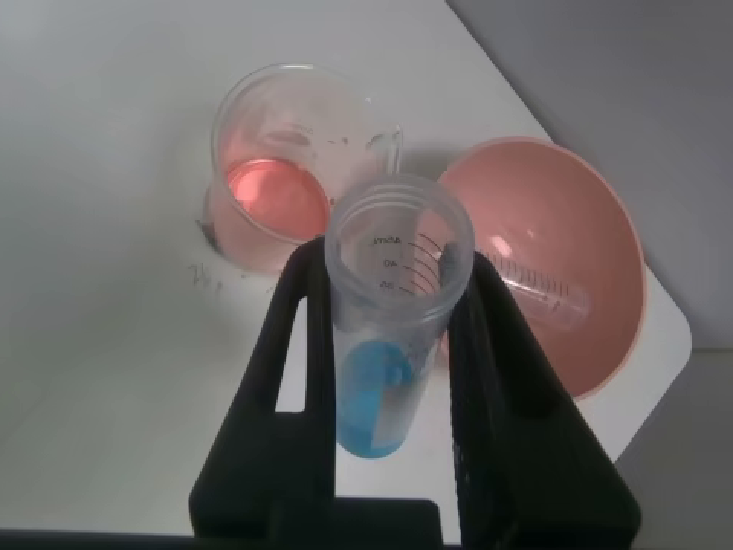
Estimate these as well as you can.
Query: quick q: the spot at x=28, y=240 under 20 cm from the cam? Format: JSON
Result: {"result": false}
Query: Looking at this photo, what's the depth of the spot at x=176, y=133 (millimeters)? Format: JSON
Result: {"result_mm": 291}
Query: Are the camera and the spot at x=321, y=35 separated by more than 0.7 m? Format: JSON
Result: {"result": false}
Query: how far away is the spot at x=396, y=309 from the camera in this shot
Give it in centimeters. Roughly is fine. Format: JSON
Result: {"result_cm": 10}
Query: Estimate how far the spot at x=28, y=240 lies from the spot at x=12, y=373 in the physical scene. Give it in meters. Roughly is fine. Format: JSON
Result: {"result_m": 0.07}
